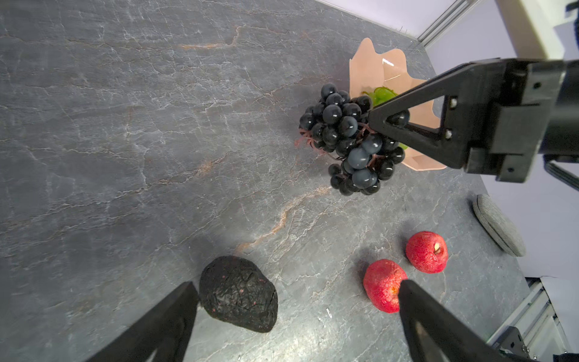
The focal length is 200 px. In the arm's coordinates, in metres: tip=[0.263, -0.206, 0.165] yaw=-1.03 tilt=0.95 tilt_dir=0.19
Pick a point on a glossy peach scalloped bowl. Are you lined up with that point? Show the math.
Glossy peach scalloped bowl: at (377, 69)
Where the gripper would land if lowered straight down: (241, 284)
Offset right in the image ~ 0.243 m
Offset up in the image ~ 0.360 m
Image right, in the arm's axes = (cos(yaw), sin(yaw)) = (cos(-1.03), sin(-1.03)) = (0.515, -0.857)
Image up, in the arm's axes = (-sin(yaw), cos(yaw)) = (0.857, 0.515)
Move = offset right * image right + offset up * image up = 0.243 * (0.515, -0.857) + 0.360 * (0.857, 0.515) = (0.434, -0.023) m
Goal = tip + move = (0.263, -0.206) + (0.434, -0.023) = (0.697, -0.229) m
Distance to move = sqrt(0.434**2 + (-0.023)**2) = 0.435 m
Lined up (within 0.02 m)? 0.435 >= 0.02, so no
